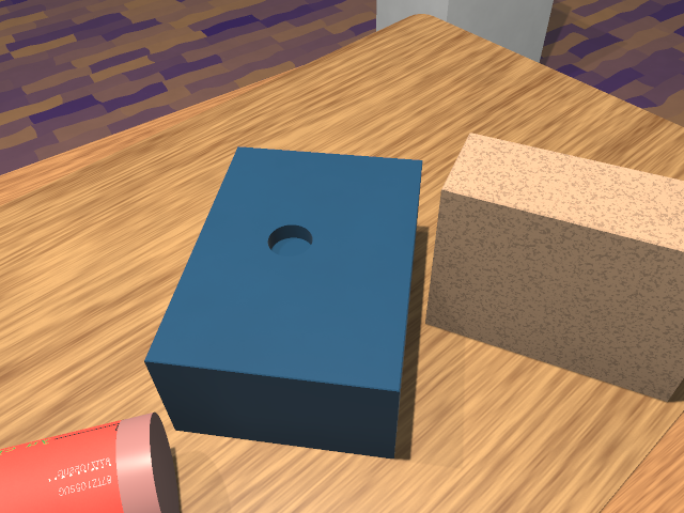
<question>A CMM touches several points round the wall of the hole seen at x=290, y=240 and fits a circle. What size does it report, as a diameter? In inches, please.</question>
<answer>1.0</answer>
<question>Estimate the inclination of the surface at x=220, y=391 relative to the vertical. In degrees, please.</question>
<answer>0</answer>
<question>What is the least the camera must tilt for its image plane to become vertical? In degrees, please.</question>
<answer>47</answer>
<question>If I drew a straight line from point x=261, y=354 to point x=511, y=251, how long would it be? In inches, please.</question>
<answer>5.5</answer>
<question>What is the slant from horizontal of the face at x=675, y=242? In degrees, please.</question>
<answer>2</answer>
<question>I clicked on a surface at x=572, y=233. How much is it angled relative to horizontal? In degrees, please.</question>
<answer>90</answer>
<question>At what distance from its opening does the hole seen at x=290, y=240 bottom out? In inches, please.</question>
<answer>0.4</answer>
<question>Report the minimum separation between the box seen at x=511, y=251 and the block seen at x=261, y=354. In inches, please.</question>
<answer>0.4</answer>
